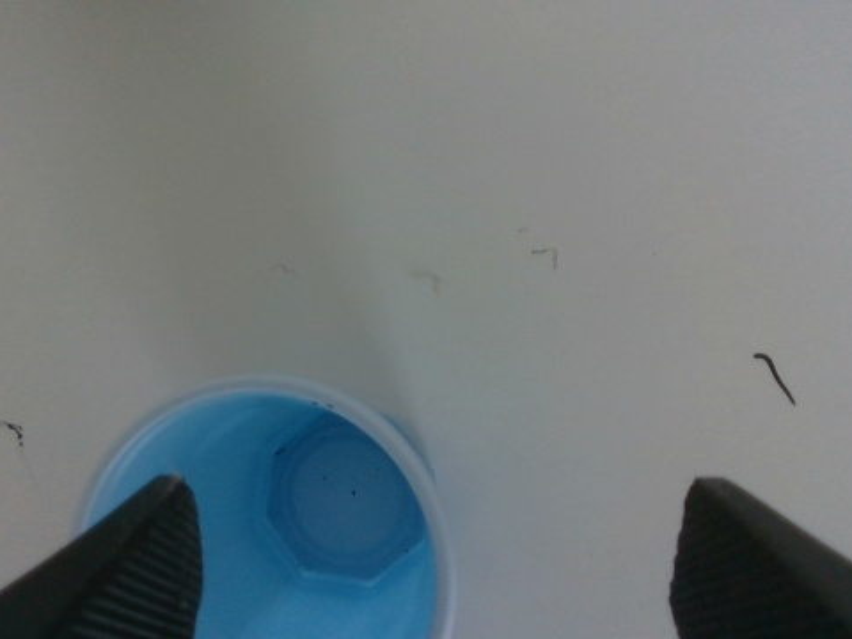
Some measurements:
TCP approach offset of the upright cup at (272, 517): 9.8 cm.
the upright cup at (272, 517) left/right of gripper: Left.
